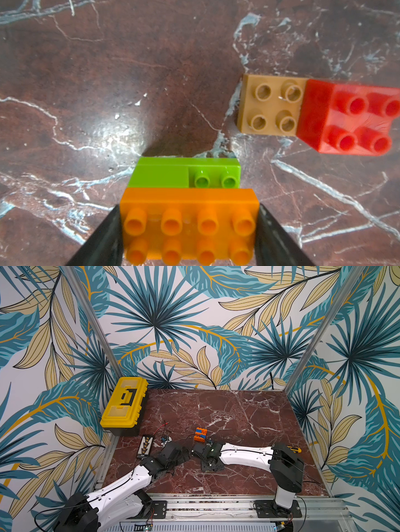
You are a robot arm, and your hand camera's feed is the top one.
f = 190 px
Operator: How much jaw opening does the orange brick at pixel (187, 226) require?
Options: 12 cm | 6 cm | 3 cm | 2 cm
Robot: 3 cm
Operator: Tell me how far into the scene the orange brick at pixel (187, 226) sits, measured from the camera.
Options: 15 cm | 8 cm
Robot: 8 cm
Operator: how long the orange brick at pixel (187, 226) in real life
Options: 3 cm | 6 cm
Robot: 6 cm
